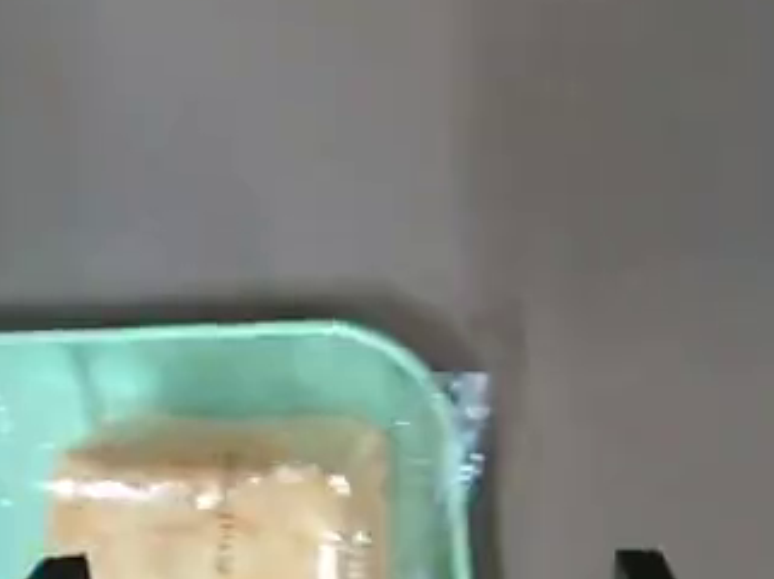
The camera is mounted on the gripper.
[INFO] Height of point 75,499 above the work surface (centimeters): 3.8
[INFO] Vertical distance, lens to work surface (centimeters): 24.0
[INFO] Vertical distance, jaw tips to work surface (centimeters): 9.5
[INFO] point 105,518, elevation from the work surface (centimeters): 4.0
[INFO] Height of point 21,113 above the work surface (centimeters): 0.0
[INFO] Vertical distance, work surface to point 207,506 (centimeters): 4.2
